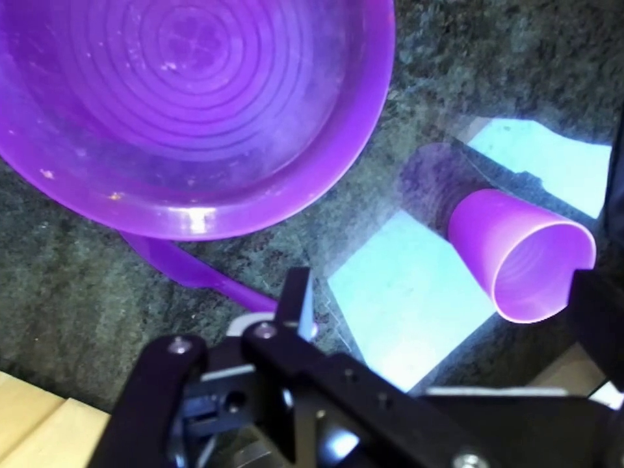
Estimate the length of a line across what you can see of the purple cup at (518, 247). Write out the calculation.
True size ≈ 7.5 cm
Opposite edges: (494, 304), (537, 205)
Apparent size = √((537 - 494)² + (304 - 205)²) = 108 px
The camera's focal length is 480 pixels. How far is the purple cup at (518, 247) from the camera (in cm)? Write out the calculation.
Distance = focal length × true size / apparent size = 480 × 7.5 / 108 = 33.3 cm
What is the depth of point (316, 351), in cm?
10.5
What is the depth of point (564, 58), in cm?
33.6
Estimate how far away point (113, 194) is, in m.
0.23
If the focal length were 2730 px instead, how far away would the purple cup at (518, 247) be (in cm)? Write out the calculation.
Distance = focal length × true size / apparent size = 2730 × 7.5 / 108 = 189.6 cm
